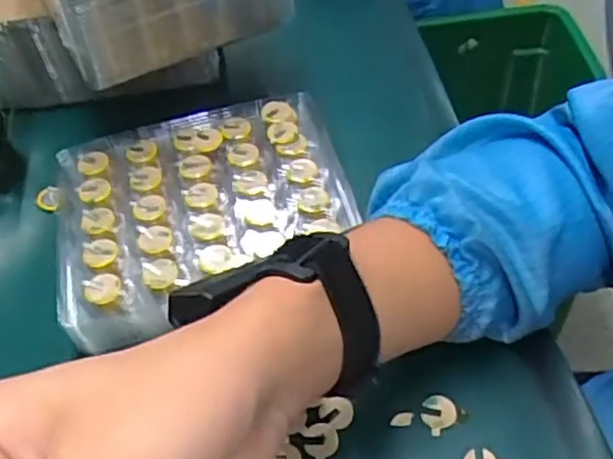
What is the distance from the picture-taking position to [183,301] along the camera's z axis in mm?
306

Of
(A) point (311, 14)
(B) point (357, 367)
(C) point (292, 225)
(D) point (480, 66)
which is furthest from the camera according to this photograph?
(D) point (480, 66)

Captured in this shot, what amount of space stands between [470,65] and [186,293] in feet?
2.171

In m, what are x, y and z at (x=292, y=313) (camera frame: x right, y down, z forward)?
(-0.005, 0.032, 0.253)

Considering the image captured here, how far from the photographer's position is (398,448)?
1.098 ft

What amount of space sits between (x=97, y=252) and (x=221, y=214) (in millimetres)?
73

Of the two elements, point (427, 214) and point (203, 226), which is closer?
point (427, 214)

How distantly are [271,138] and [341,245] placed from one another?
16.7 cm

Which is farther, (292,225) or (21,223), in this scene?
(21,223)

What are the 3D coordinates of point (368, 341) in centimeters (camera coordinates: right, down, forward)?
(2.6, 4.7, 27.8)

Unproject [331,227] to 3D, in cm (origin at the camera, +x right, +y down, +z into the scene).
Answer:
(1.5, -0.1, 38.6)

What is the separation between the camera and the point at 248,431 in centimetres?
22.4

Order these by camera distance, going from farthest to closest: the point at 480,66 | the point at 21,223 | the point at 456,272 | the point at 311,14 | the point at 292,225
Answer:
the point at 480,66
the point at 311,14
the point at 21,223
the point at 292,225
the point at 456,272

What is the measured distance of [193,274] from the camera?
14.61 inches

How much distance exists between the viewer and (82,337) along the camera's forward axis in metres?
0.367

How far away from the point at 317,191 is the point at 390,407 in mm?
134

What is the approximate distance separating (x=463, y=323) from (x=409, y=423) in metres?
0.062

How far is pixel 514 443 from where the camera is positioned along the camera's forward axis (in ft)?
1.085

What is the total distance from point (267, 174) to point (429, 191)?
131mm

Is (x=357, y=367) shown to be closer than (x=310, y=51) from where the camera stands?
Yes

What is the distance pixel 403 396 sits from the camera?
13.72 inches

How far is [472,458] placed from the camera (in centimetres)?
32.5

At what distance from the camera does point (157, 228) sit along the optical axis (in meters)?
0.392
